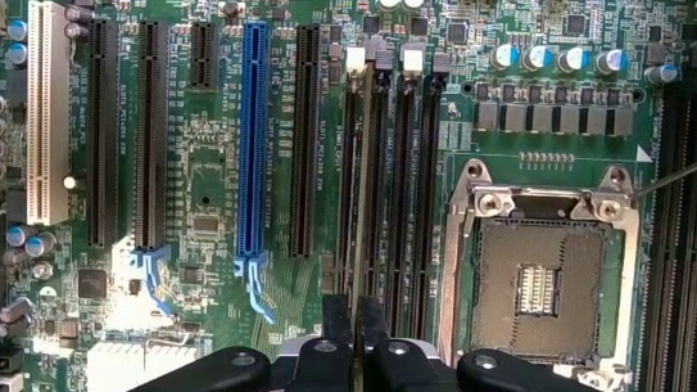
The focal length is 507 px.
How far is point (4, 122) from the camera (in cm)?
20.7
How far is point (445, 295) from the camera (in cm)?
20.5
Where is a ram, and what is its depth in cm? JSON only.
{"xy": [357, 254], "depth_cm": 20.0}
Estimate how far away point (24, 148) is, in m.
0.21
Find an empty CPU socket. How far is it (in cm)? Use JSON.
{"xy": [537, 285], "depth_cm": 20.3}
